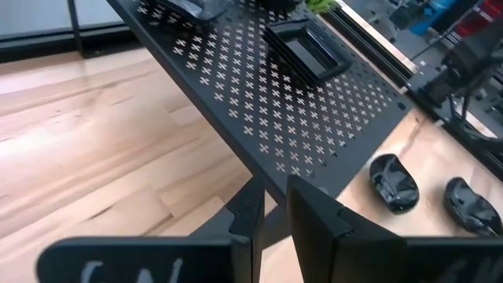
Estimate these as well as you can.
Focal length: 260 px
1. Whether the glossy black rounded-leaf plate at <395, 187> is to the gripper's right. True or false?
true
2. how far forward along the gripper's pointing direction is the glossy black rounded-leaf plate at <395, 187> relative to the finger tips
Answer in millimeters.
Close to 234 mm.
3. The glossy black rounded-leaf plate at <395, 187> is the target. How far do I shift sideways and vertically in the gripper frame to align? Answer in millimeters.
You'd move 199 mm to the right and 133 mm down.
